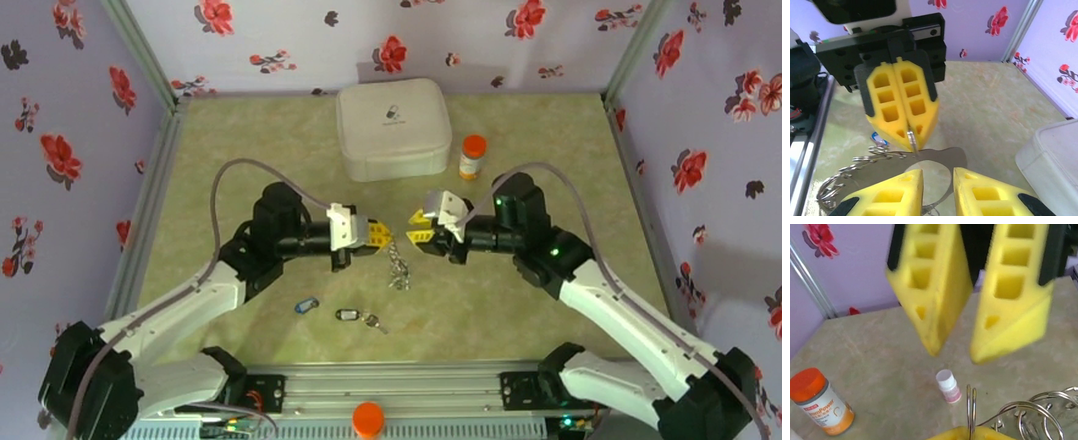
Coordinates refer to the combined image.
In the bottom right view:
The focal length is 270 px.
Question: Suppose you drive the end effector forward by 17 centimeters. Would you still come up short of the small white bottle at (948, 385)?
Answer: yes

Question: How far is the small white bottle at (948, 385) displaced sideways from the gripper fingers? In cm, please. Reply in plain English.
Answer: The lateral shift required before the jaws line up with the small white bottle at (948, 385) is 3.5 centimeters to the left.

